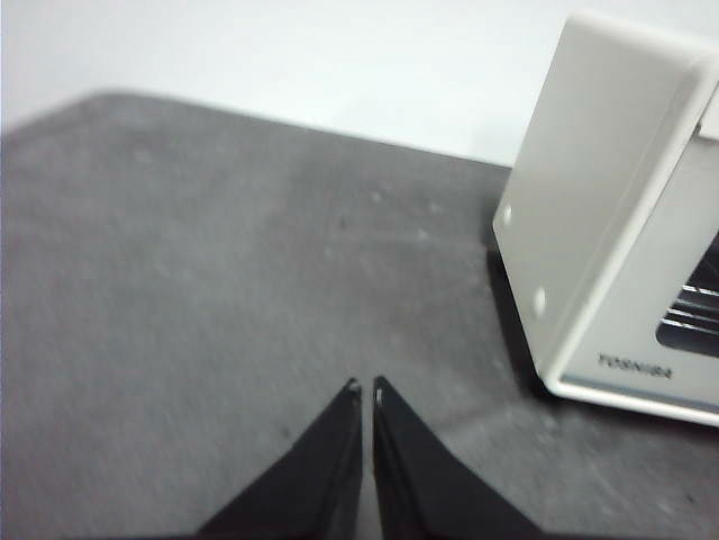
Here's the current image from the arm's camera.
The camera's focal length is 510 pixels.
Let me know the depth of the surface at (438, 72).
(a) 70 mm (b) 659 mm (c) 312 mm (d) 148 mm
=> b
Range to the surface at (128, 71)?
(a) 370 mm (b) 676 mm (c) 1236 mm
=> b
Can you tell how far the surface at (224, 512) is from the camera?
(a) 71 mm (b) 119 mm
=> a
